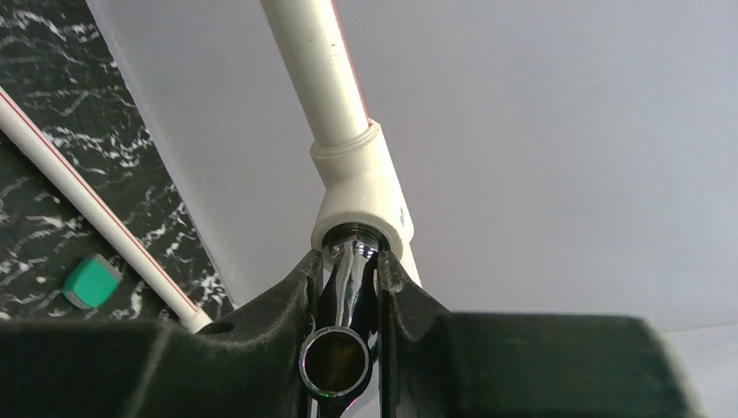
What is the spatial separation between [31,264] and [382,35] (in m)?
0.496

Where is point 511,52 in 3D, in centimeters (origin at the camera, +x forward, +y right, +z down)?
(52.5, 19.8, -22.4)

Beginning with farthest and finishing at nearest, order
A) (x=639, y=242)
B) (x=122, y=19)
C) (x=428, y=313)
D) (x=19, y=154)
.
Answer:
(x=639, y=242)
(x=122, y=19)
(x=19, y=154)
(x=428, y=313)

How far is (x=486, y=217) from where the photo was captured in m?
0.626

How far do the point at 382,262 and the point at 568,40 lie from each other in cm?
53.2

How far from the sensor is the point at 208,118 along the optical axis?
0.591 m

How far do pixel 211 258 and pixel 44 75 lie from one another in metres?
0.346

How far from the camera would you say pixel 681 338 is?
0.681 m

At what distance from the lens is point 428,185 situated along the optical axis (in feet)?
2.011

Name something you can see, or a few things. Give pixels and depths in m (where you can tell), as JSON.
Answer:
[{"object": "white tee socket", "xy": [361, 205], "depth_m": 0.144}, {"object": "shiny metal water faucet", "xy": [351, 292]}]

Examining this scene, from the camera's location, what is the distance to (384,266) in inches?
4.77

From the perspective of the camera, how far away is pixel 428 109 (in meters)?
0.567

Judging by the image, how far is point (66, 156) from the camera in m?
0.437

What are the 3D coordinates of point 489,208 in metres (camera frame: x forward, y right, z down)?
(0.619, 0.197, -0.007)

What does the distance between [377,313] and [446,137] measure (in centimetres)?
49.2

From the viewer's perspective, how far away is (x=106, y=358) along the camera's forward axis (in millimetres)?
31

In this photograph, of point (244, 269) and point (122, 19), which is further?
point (244, 269)

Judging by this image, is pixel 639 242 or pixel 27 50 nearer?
pixel 27 50
